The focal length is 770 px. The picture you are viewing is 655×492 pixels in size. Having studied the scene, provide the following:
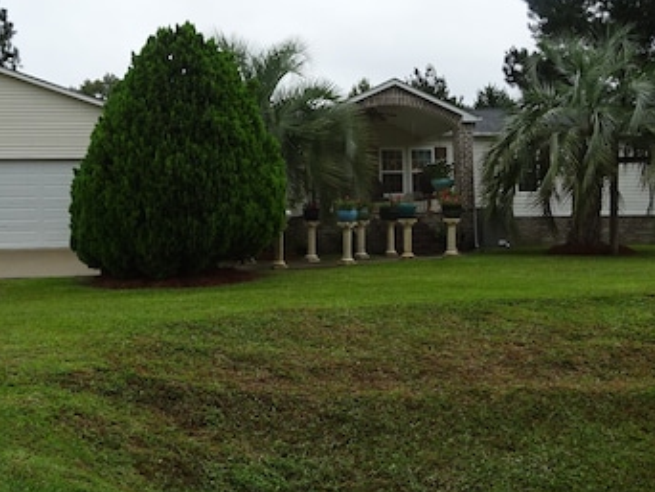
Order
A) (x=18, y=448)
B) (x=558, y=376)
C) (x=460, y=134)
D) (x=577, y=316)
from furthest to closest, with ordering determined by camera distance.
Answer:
(x=460, y=134) → (x=577, y=316) → (x=558, y=376) → (x=18, y=448)

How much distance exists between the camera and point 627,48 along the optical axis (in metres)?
15.4

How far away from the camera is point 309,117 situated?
14061 mm

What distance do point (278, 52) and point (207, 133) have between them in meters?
4.15

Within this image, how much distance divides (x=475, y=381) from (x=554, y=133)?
392 inches

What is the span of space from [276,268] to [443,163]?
6.25 meters

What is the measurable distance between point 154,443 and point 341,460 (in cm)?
117

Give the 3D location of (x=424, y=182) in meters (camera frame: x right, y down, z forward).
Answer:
(2.30, -1.53, 18.99)

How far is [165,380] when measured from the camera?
5.27 metres

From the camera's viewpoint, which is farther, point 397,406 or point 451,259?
point 451,259

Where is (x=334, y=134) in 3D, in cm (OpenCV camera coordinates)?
(10, -202, 1410)

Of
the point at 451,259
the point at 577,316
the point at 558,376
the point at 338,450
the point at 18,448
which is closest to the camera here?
the point at 18,448

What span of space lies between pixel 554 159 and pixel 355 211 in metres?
3.66

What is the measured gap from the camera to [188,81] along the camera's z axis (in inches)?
410

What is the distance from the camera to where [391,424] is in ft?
17.3

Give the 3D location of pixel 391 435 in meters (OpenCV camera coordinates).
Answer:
(0.41, 1.24, 5.16)

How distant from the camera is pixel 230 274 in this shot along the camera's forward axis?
36.4ft

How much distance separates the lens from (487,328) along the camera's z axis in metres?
7.04

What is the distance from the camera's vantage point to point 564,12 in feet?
111

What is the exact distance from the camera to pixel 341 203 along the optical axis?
14.5 metres

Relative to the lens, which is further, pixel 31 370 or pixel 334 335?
pixel 334 335

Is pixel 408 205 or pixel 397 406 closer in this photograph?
pixel 397 406

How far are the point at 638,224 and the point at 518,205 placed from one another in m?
3.70
